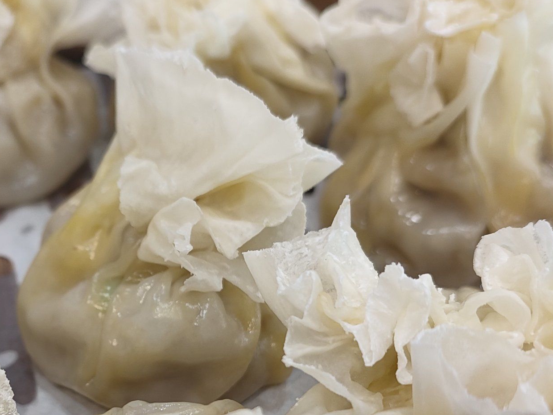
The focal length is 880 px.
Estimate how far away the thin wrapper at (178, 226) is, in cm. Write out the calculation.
Edges: (228, 78), (109, 406)
Actual span ≈ 6.5 cm
Span in the image = √((228 − 109)² + (406 − 78)²) = 349 px
Distance from the camera = focal length × actual span ÷ span in the image = 880 × 6.5 ÷ 349 = 16.4 cm
